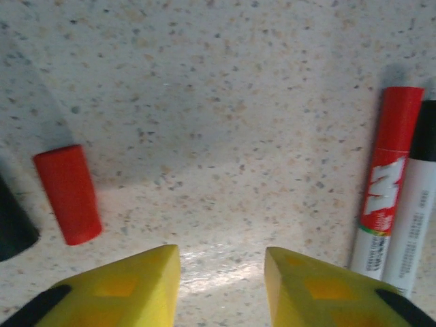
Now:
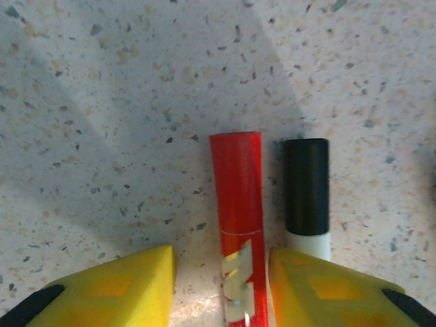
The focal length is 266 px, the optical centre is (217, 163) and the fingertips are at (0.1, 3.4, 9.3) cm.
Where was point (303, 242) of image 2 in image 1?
[420, 165]
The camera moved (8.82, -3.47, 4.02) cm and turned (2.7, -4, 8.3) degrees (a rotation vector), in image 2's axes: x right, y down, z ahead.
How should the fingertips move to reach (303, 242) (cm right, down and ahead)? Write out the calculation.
In image 1: (420, 165)
Lens distortion: small
With the camera's turn undone = (420, 165) rotated by (-2.7, 4, -8.3) degrees = (450, 146)
Shift in x = 450 - 303 = 147 px
Pixels from centre = 450 - 217 = 233 px
Depth = (focal length * move right - pixels from centre * move ahead) / shift = (266 * 8.82 - 233 * 4.02) / 147 = (2346.12 - 936.66) / 147 = 1409.46 / 147 = 9.6 cm
Right of the camera = (x - centre x) * depth / focal length = (303 - 217) * 9.6 / 266 = 3.1 cm
Down from the camera = (y - centre y) * depth / focal length = (242 - 163) * 9.6 / 266 = 2.9 cm
From the fingertips = (right, down, depth) - fingertips = (3.1, 2.9, 9.6) - (0.1, 3.4, 9.3) = (3.0, -0.5, 0.3) cm
Between the fingers? maybe
